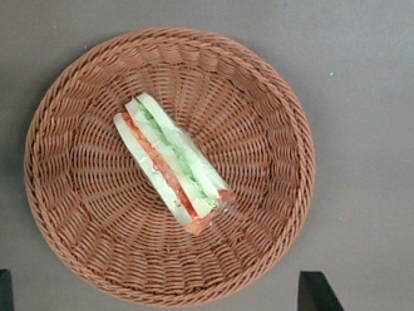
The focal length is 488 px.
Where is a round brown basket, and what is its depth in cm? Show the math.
Position in the image: (79, 231)
Edges: (24, 168), (314, 168)
Size in pixels = 314 - 24 = 290 px
Physical size ~ 29.1 cm
Distance from the camera = focal length * physical size / size in pixels = 488 * 29.1 / 290 = 49.0 cm
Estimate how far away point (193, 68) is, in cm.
51.0
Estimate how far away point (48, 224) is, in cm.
49.6
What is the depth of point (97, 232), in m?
0.538
